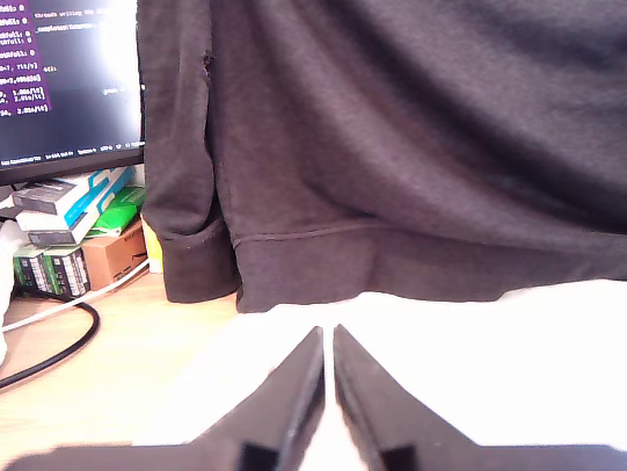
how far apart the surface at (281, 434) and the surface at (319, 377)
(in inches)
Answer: approx 1.2in
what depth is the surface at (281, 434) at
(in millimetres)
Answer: The surface at (281, 434) sits about 83mm away.
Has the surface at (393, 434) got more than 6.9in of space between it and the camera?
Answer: no
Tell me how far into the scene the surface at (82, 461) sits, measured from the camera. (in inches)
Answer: I'd say 2.3in.
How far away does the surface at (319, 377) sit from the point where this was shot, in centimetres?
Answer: About 11.4cm.
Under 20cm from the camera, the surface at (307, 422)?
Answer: yes
